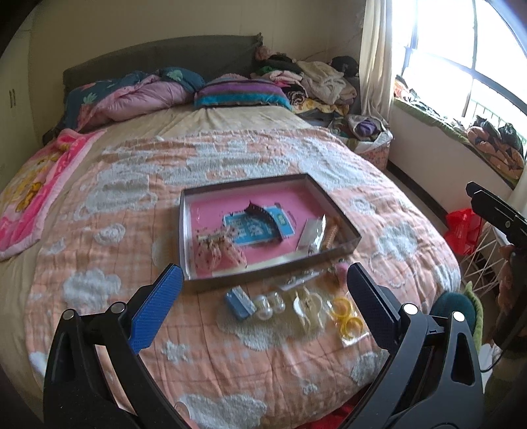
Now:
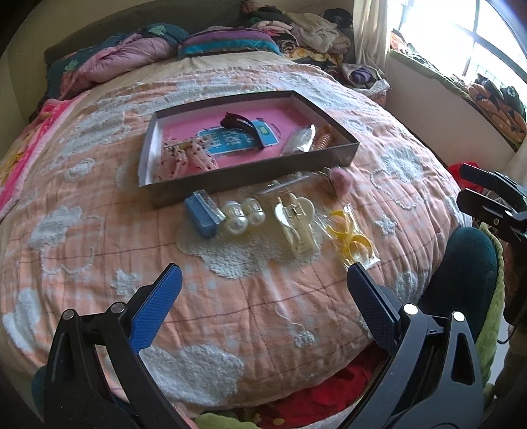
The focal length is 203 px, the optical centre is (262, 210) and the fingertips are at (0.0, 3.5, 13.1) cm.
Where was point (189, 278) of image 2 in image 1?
[228, 350]
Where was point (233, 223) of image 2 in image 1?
[262, 313]
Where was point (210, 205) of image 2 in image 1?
[245, 299]
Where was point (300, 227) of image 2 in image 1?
[311, 315]
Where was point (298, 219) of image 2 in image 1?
[310, 310]
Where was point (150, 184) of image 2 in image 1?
[193, 277]
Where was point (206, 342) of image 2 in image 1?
[241, 392]
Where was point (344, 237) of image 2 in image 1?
[342, 319]
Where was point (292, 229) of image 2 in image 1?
[305, 318]
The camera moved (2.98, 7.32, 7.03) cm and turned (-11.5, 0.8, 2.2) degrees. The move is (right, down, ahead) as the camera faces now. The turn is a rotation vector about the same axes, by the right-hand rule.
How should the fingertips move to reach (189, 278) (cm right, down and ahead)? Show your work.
In image 1: (228, 350)
Lens distortion: noticeable, but triangulation still works here
Corrected for the turn = (228, 350) rotated by (11.5, -0.8, -2.2) degrees = (233, 298)
Disparity in x = 233 - 189 = 44 px
Pixels from centre = 233 - 262 = -29 px
Depth = (focal length × move right - pixels from centre × move ahead) / disparity = (203 × 2.98 - (-29) × 7.03) / 44 = (604.94 - (-203.87)) / 44 = 808.81 / 44 = 18.4 cm
Right of the camera ≈ -7.3 cm
Down from the camera ≈ 6.8 cm
Offset = (right, down, depth) - fingertips = (-7.3, 6.8, 18.4) - (0.0, 3.5, 13.1) = (-7.3, 3.3, 5.3) cm
Between the fingers? no
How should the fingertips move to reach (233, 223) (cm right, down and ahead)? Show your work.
In image 1: (262, 313)
Lens distortion: too large to triangulate
Estimated depth ≈ 20.0 cm
Right of the camera = (x - centre x) × depth / focal length = (233 - 262) × 20.0 / 203 = -2.9 cm
Down from the camera = (y - centre y) × depth / focal length = (223 - 210) × 20.0 / 203 = 1.3 cm
Offset = (right, down, depth) - fingertips = (-2.9, 1.3, 20.0) - (0.0, 3.5, 13.1) = (-2.9, -2.2, 6.9) cm
Between the fingers? no
